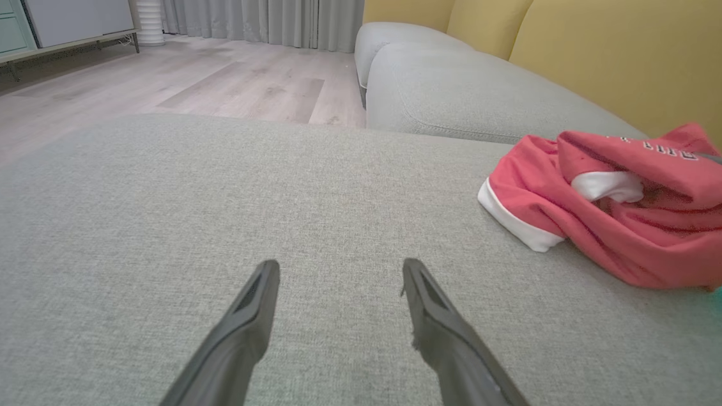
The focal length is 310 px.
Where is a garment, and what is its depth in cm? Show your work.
Position in the image: (632, 224)
Opposite edges: (612, 136), (612, 274)
Size in the image = 274 − 136 = 138 px
Real size ≈ 8.3 cm
Distance = focal length × real size / size in the image = 310 × 8.3 / 138 = 18.6 cm
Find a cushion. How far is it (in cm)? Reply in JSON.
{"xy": [122, 224], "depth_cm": 19.4}
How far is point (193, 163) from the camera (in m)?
0.262
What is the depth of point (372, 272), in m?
0.177
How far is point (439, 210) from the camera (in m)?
0.228
